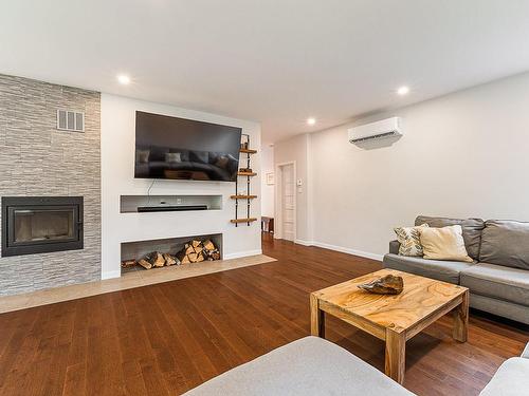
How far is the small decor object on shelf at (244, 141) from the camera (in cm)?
473.4
